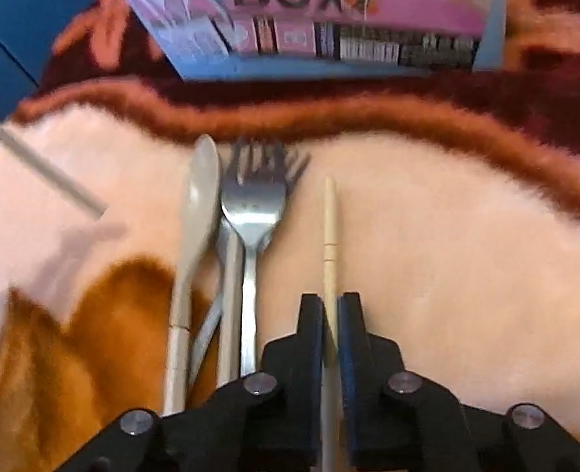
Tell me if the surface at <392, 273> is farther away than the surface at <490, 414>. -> Yep.
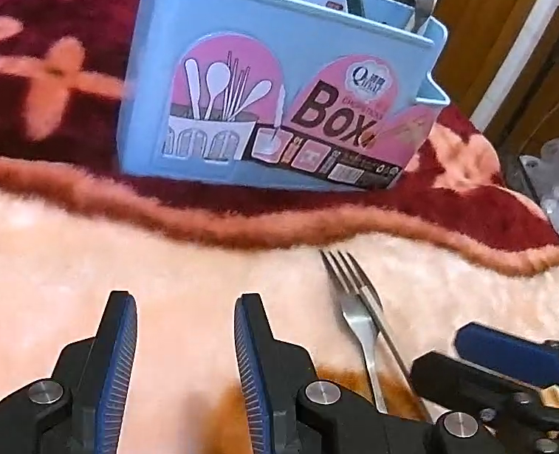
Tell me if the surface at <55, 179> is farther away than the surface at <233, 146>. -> Nope.
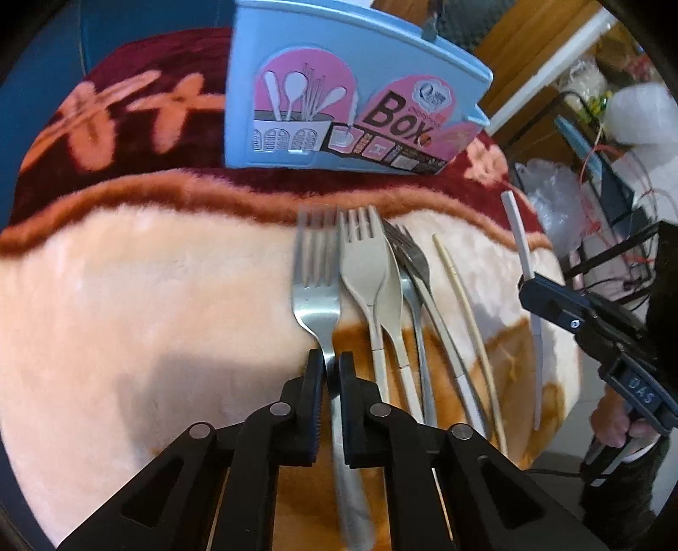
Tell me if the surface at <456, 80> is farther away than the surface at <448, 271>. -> Nope.
